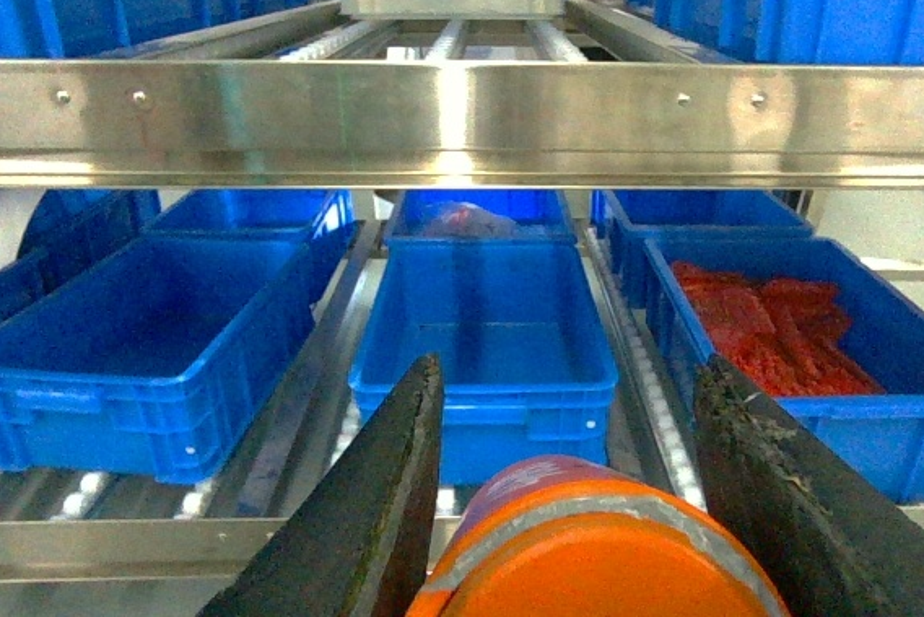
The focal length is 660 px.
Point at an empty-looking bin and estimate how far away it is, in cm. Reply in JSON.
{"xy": [490, 326], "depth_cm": 117.5}
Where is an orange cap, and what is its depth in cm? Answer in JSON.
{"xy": [597, 544], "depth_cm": 6.5}
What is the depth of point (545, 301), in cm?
118.1
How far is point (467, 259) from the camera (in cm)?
114.7
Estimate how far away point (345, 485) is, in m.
0.070
